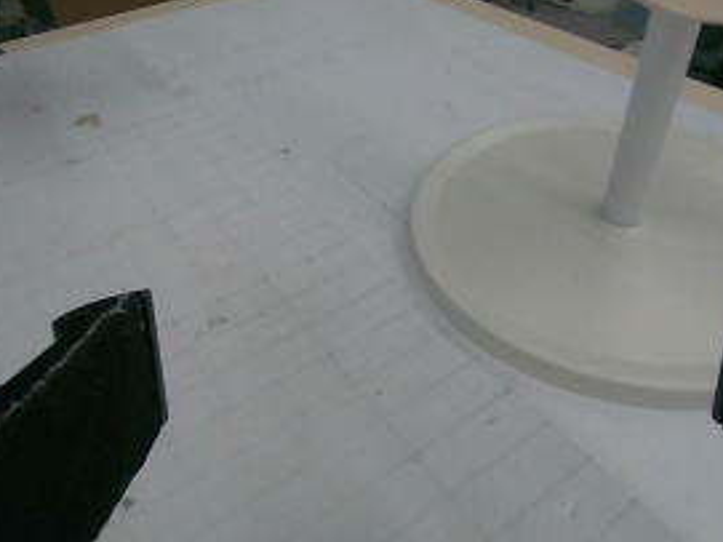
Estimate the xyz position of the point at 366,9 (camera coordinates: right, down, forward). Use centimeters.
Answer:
(0.5, -24.8, 55.6)

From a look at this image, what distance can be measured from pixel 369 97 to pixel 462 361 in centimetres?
24.5

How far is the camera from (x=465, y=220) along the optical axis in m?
0.285

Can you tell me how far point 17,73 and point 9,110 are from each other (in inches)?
2.97

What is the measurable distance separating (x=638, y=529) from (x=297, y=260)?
0.603 feet

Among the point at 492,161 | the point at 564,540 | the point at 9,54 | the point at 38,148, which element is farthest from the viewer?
the point at 9,54

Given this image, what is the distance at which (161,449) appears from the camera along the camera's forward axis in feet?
0.696

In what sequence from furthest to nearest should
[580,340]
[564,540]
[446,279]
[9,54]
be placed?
[9,54] > [446,279] > [580,340] > [564,540]

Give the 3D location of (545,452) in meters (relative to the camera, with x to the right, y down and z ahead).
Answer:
(0.065, 0.064, 0.200)

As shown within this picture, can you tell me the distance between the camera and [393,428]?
8.33 inches

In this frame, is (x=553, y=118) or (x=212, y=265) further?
(x=553, y=118)

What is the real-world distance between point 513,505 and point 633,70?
355 mm

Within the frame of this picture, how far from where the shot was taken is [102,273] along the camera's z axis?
291mm

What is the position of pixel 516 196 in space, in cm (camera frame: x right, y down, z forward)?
(8.0, -3.8, 29.8)

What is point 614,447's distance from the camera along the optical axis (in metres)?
0.200

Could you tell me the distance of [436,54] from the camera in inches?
18.23

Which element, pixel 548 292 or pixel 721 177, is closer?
pixel 548 292

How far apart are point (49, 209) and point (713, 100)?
16.73 inches

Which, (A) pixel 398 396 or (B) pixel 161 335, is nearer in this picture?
(A) pixel 398 396

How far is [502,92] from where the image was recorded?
0.408 metres

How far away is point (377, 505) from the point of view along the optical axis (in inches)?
7.48

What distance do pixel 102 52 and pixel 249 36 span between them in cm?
12.8

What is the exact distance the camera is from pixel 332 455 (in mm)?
205
